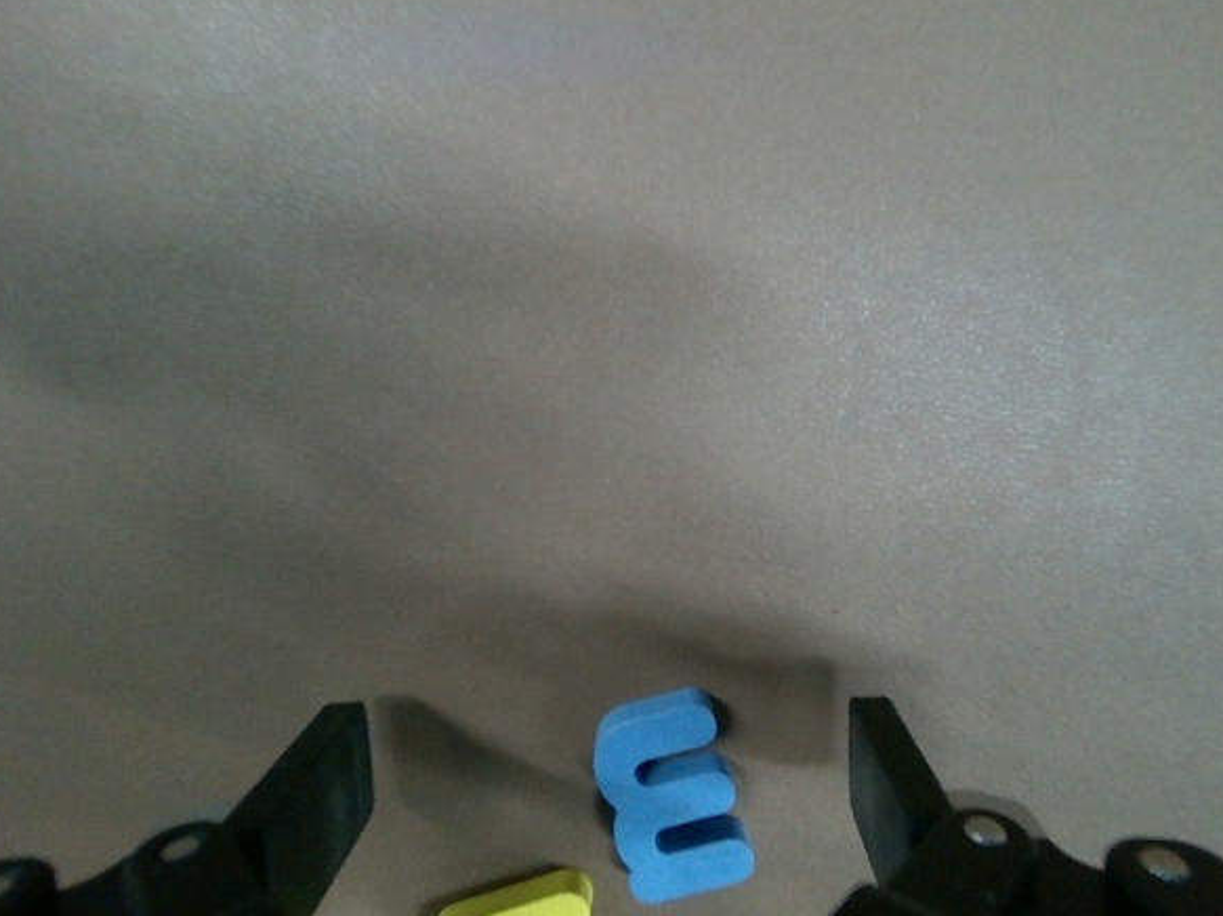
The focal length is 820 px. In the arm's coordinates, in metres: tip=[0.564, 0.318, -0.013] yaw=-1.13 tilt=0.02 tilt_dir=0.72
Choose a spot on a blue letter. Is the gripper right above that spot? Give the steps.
Blue letter: at (673, 795)
Going straight down, the gripper lands at: (610, 710)
Gap right in the picture: about 0.012 m
Gap up in the picture: about -0.009 m
Picture right, in the arm's axes = (cos(yaw), sin(yaw)) = (cos(-1.13), sin(-1.13)) = (0.427, -0.904)
Picture up, in the arm's axes = (-sin(yaw), cos(yaw)) = (0.904, 0.427)
Move = gap right * picture right + gap up * picture up = 0.012 * (0.427, -0.904) + (-0.009) * (0.904, 0.427) = (-0.003, -0.015) m
New position = tip + move = (0.564, 0.318) + (-0.003, -0.015) = (0.561, 0.303) m
Distance to move = sqrt((-0.003)^2 + (-0.015)^2) = 0.015 m
Lined up (within 0.02 m)? 0.015 < 0.02, so yes
